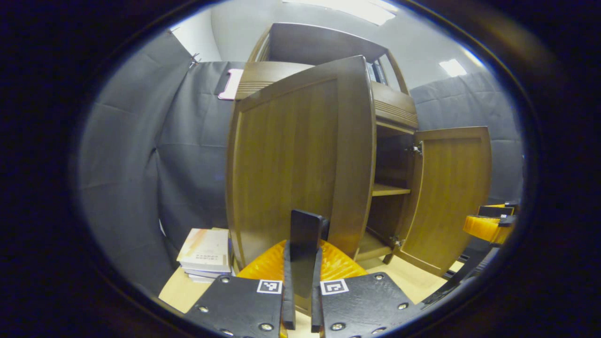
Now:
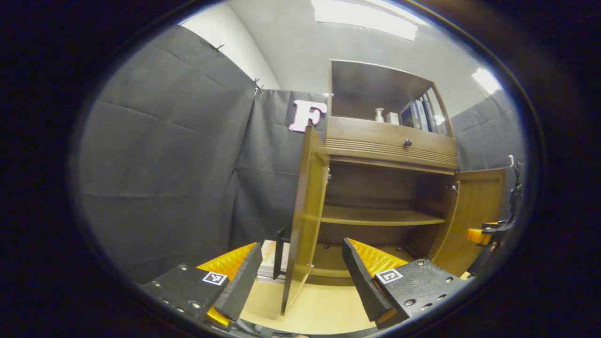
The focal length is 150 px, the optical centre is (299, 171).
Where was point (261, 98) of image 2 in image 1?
[194, 70]
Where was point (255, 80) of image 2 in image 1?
[194, 55]
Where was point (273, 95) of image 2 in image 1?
[208, 66]
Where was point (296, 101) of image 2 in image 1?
[230, 70]
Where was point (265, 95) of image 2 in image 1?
[200, 67]
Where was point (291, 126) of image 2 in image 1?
[221, 95]
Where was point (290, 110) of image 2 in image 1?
[223, 78]
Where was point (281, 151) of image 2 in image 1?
[205, 121]
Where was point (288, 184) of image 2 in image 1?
[213, 159]
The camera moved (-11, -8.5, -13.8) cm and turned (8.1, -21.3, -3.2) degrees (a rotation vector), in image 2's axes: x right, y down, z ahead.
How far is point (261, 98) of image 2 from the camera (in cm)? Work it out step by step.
Match in image 1: (194, 70)
Lens distortion: too large to triangulate
Estimated depth ~ 117.8 cm
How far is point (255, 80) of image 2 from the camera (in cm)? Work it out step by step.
Match in image 1: (194, 55)
Lens distortion: too large to triangulate
Estimated depth ~ 119.2 cm
